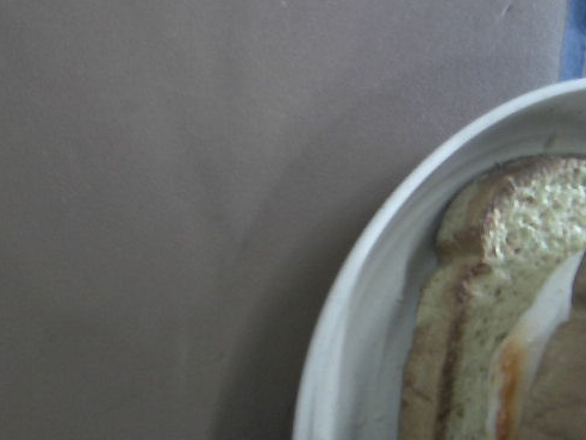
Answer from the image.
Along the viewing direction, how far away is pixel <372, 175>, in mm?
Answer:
Somewhere near 163 millimetres.
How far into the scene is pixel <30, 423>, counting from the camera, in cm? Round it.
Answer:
14 centimetres, roughly.
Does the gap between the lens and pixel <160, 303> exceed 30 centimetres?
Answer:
no
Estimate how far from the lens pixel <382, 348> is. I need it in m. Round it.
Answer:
0.16 metres or so.
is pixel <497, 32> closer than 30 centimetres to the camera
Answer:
yes
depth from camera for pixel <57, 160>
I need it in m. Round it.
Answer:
Roughly 0.13 metres from the viewpoint.
